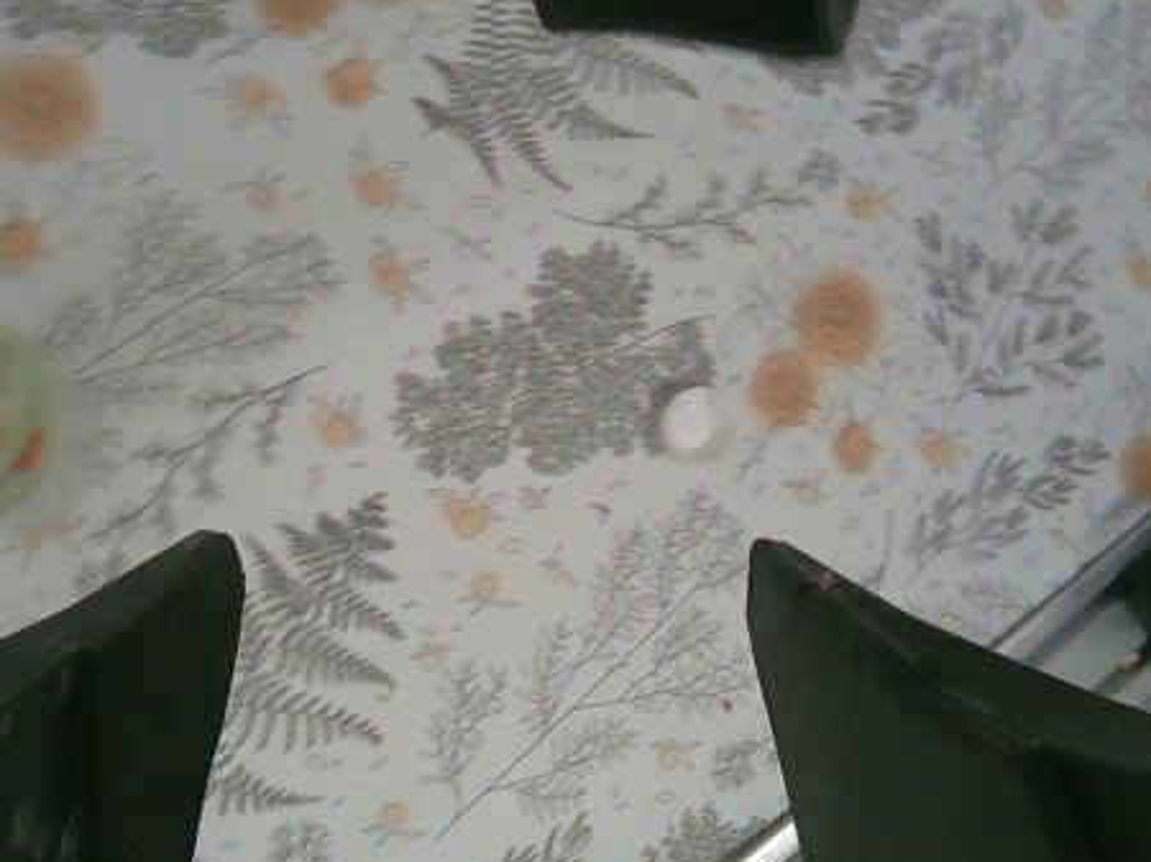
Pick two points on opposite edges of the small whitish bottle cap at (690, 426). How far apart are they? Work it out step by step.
Actual size ~ 2.8 cm
Edges: (690, 390), (690, 459)
Size in pixels = 459 - 390 = 69 px
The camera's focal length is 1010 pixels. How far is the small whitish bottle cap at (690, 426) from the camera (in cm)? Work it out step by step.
Depth = focal length * actual size / size in pixels = 1010 * 2.8 / 69 = 41.0 cm
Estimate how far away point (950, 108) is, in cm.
44.3
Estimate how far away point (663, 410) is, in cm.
39.9
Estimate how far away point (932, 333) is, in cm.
42.7
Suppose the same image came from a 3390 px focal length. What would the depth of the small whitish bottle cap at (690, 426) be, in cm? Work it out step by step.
Depth = focal length * actual size / size in pixels = 3390 * 2.8 / 69 = 137.6 cm
